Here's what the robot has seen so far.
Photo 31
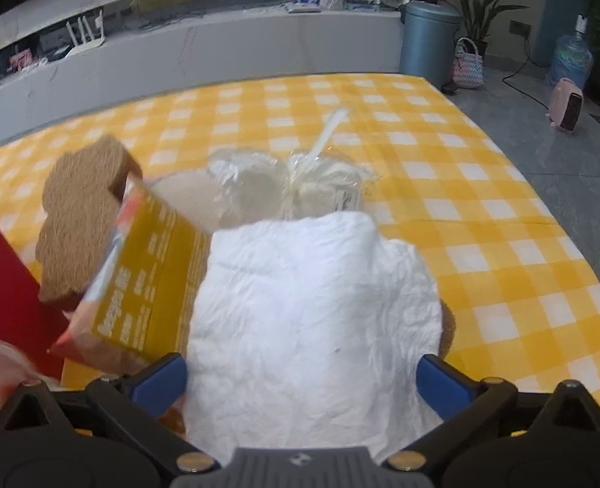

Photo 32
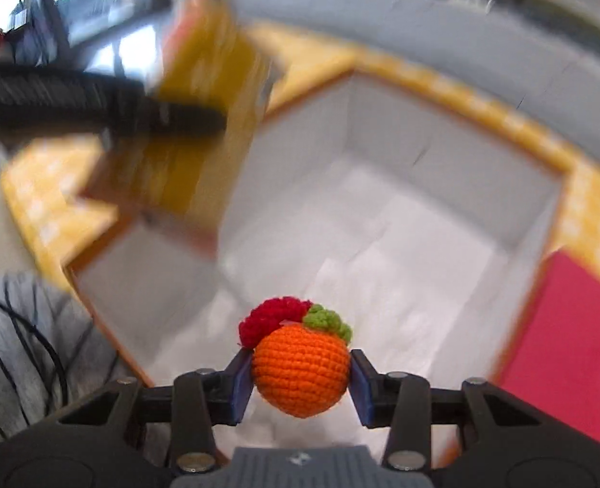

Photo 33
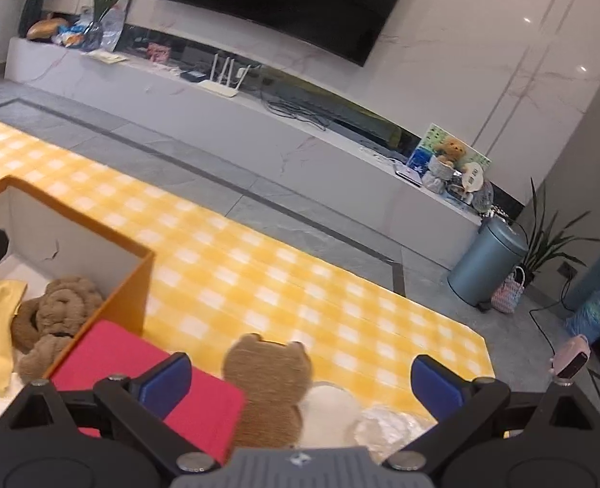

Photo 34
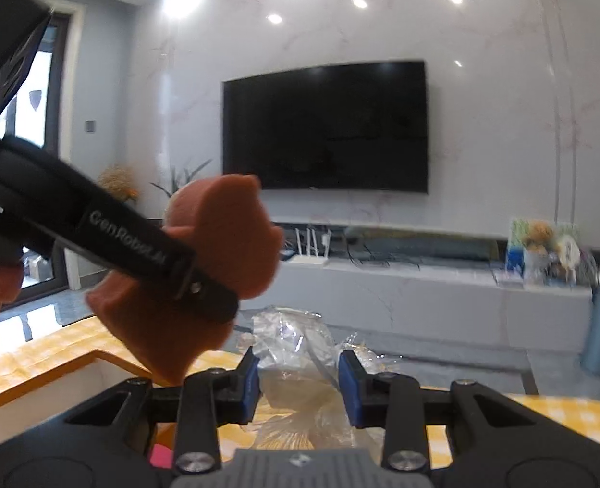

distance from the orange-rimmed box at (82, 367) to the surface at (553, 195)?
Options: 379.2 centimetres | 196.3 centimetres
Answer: 196.3 centimetres
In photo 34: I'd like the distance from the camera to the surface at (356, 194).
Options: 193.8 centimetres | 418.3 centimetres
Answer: 193.8 centimetres
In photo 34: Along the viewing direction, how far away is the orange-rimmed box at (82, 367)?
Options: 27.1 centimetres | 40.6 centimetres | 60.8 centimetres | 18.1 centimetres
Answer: 40.6 centimetres
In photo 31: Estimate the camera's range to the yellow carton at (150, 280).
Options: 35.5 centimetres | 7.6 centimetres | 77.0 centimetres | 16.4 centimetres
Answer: 16.4 centimetres
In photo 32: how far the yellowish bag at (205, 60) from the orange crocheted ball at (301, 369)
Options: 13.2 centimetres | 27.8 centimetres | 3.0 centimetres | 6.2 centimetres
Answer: 13.2 centimetres
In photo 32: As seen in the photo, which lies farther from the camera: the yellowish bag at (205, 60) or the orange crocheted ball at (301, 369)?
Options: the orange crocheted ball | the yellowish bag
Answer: the yellowish bag
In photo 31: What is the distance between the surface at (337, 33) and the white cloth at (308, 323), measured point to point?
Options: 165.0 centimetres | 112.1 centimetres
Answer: 165.0 centimetres
